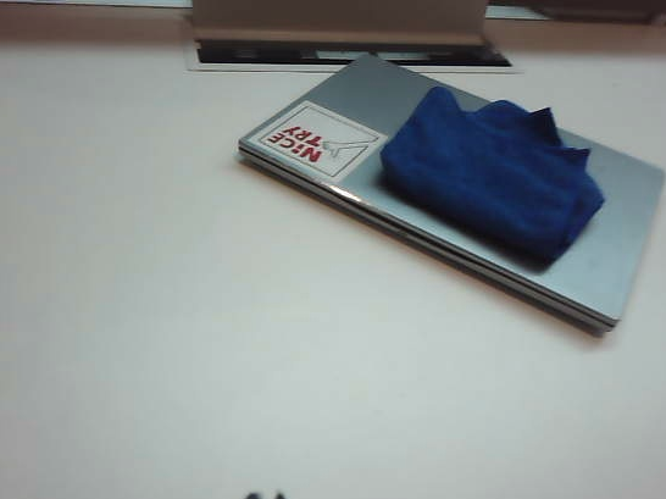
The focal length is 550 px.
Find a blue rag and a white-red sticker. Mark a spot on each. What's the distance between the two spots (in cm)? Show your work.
Blue rag: at (493, 170), depth ≈ 45.1 cm
White-red sticker: at (325, 140), depth ≈ 48.4 cm
Difference across the image ≈ 14.0 cm
Depth difference = 48.4 - 45.1 = 3.3 cm
Straight-line distance = √(difference across the image² + depth difference²) = √(14.0² + 3.3²) = 14.4 cm
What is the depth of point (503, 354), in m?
0.371
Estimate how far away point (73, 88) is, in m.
0.531
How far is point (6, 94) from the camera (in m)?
0.510
